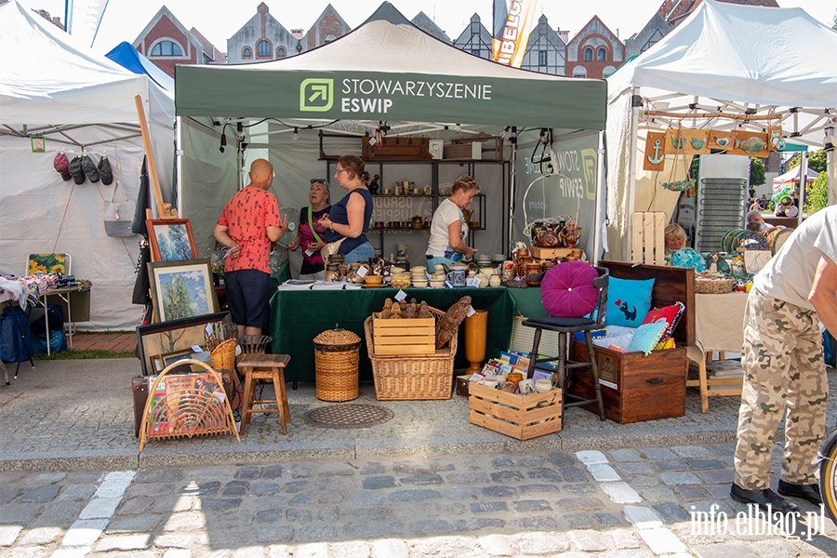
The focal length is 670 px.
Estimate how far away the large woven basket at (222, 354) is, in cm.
445.3
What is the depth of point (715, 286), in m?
4.922
